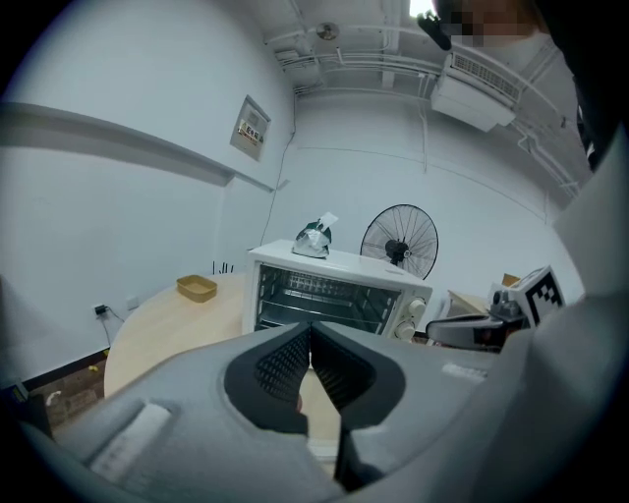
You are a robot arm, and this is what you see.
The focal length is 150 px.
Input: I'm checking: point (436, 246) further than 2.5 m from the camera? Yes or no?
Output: No.
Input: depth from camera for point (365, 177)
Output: Roughly 1.58 m.
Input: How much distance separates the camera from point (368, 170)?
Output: Roughly 1.56 m.
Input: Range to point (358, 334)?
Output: Roughly 0.08 m.
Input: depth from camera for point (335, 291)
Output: Roughly 0.55 m.
